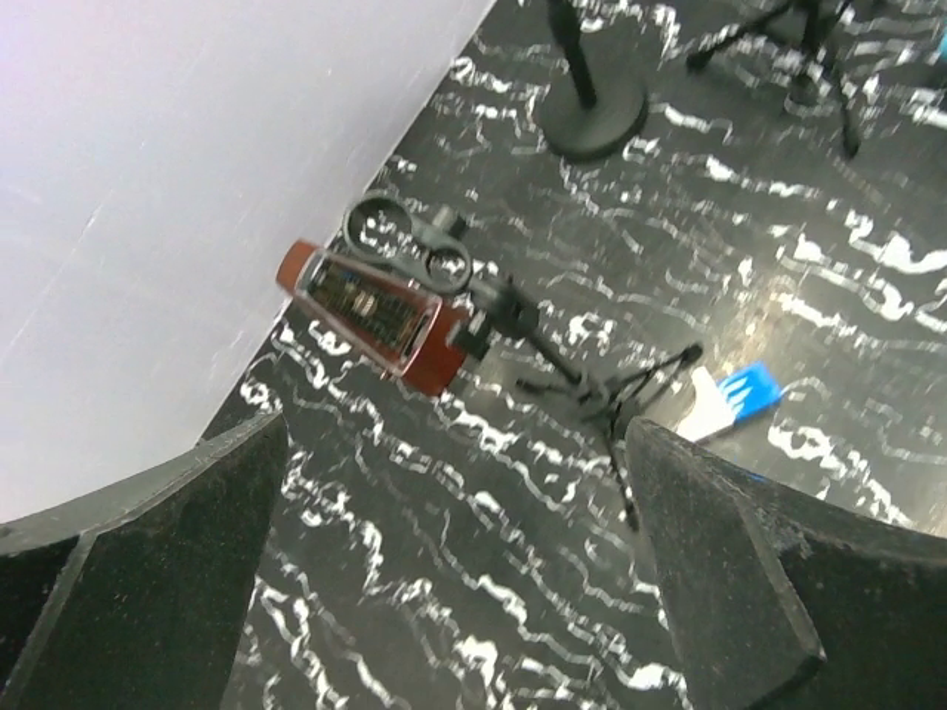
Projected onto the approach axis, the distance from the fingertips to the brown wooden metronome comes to 0.273 m.
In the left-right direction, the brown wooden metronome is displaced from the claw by 0.054 m left.
